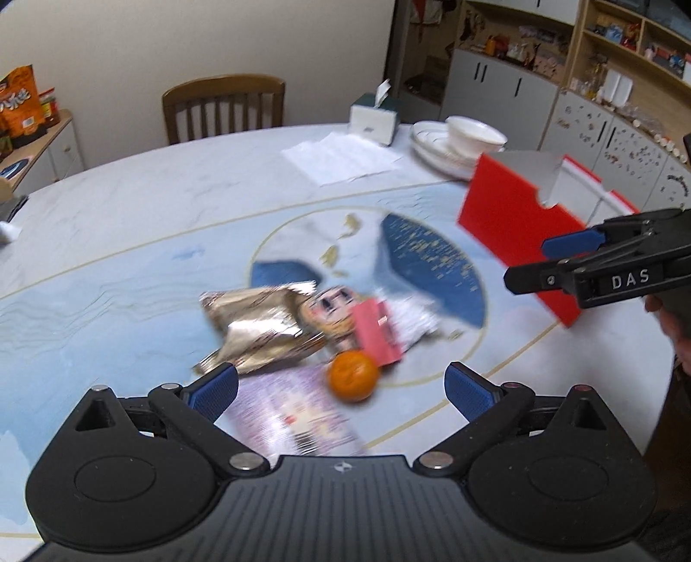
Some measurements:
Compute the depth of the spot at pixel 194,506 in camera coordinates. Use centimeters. 4.3 cm
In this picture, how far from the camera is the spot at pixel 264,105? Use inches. 41.4 in
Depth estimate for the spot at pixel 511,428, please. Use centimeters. 7.3 cm
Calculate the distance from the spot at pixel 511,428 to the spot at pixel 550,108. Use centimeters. 229.4 cm
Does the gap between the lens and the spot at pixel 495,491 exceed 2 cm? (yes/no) Yes
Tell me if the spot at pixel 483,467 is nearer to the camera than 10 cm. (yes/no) Yes
